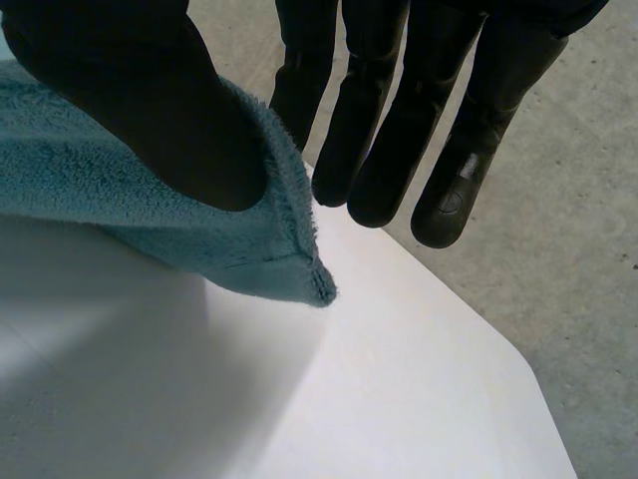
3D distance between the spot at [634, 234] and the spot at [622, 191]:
6.6 centimetres
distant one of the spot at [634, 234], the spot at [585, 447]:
the spot at [585, 447]
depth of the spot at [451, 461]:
27.3 centimetres
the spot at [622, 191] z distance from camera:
55.0 centimetres
